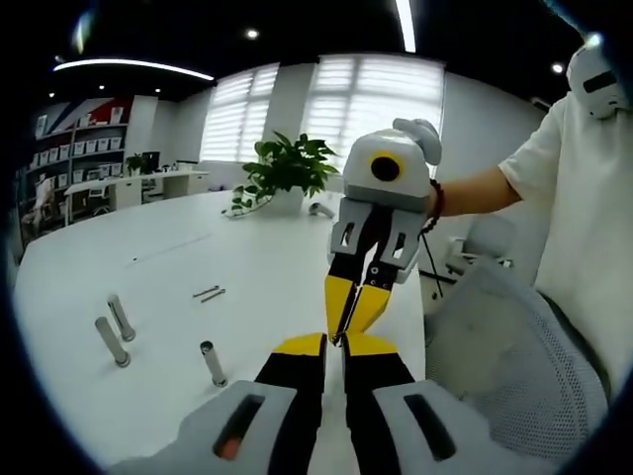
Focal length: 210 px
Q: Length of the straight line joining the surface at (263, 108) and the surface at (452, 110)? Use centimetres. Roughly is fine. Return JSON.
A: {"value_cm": 271}
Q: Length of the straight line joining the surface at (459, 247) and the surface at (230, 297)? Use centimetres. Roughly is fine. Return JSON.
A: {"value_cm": 206}
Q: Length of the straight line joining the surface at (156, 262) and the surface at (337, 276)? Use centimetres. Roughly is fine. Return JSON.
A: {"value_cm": 43}
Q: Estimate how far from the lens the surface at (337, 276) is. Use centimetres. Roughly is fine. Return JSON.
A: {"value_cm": 15}
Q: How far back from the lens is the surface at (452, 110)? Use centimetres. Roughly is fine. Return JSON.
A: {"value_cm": 180}
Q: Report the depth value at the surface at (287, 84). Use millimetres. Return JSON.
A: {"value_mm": 2405}
